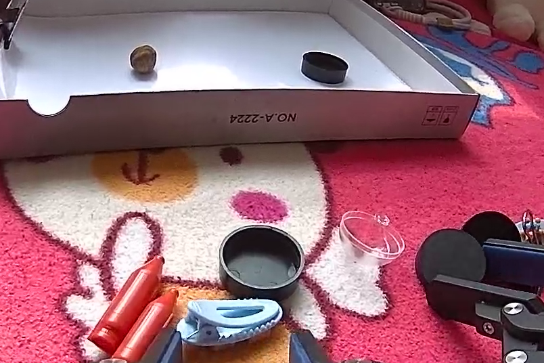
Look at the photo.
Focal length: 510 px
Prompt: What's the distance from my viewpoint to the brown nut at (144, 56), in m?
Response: around 0.310 meters

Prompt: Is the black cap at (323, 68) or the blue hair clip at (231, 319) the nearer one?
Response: the blue hair clip

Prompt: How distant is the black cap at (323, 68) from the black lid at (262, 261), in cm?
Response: around 19.3 centimeters

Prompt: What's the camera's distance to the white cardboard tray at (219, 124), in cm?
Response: around 25.8 centimeters

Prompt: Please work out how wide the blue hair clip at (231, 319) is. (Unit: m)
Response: around 0.016 meters

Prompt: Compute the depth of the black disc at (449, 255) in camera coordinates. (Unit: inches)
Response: around 8.3 inches

